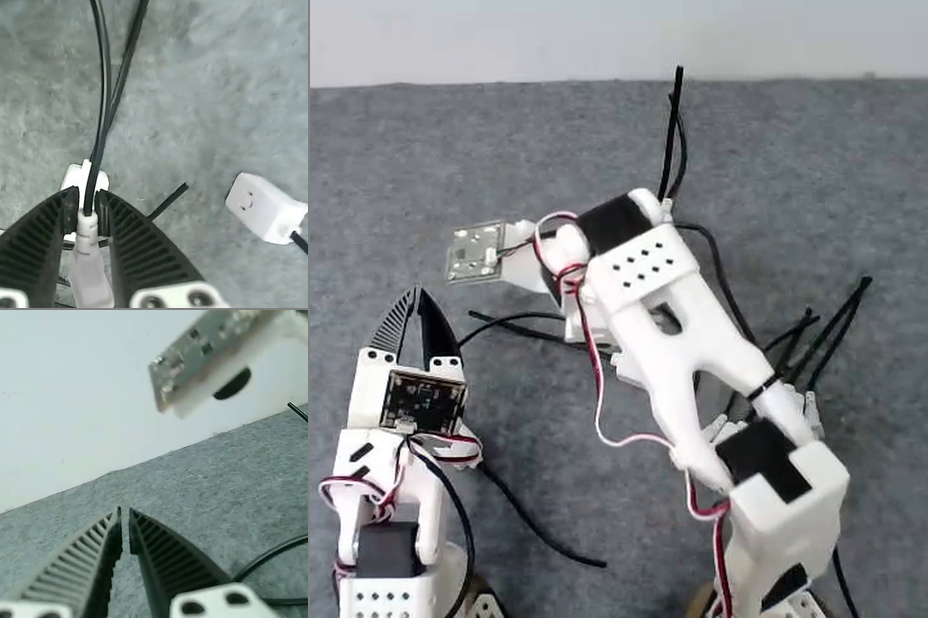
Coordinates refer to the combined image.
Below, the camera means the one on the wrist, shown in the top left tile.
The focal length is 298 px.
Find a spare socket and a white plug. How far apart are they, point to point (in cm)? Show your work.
Spare socket: pixel (262, 207), depth ≈ 19.5 cm
White plug: pixel (86, 256), depth ≈ 12.8 cm
Gap in the image plane ≈ 10.9 cm
Depth gap = 19.5 - 12.8 = 6.7 cm
Total distance = √(gap in the image plane² + depth gap²) = √(10.9² + 6.7²) = 12.8 cm
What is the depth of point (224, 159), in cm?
22.2
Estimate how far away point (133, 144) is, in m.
0.207
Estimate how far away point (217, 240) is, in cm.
24.6
